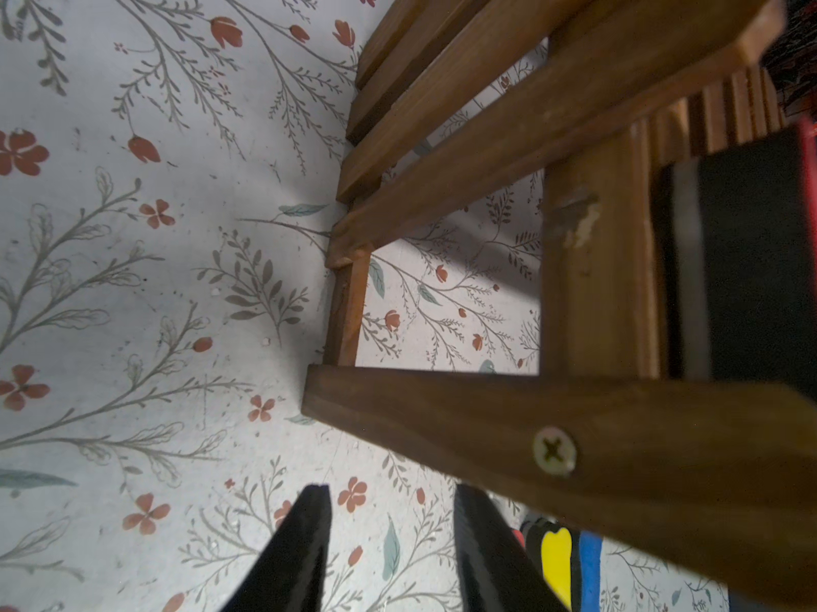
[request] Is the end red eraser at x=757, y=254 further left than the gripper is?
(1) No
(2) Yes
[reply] (1)
